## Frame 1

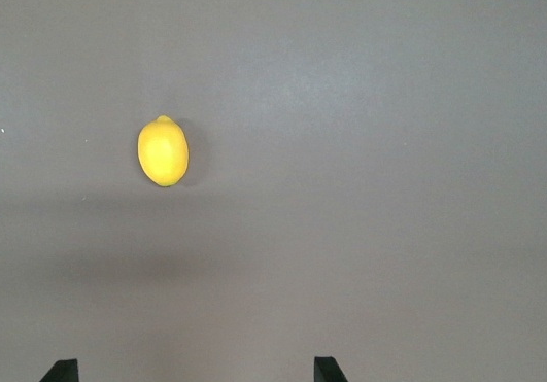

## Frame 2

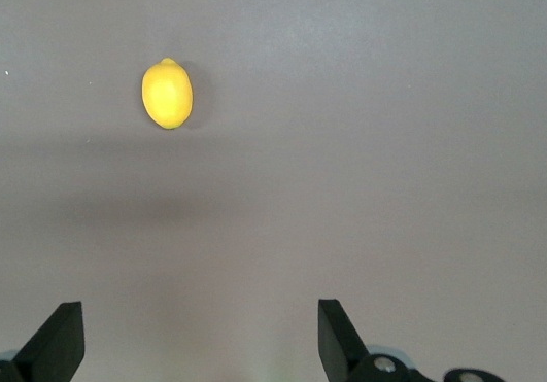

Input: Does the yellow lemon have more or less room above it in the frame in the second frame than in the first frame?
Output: less
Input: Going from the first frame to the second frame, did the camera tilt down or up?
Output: down
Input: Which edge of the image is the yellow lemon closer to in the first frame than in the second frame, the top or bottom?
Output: bottom
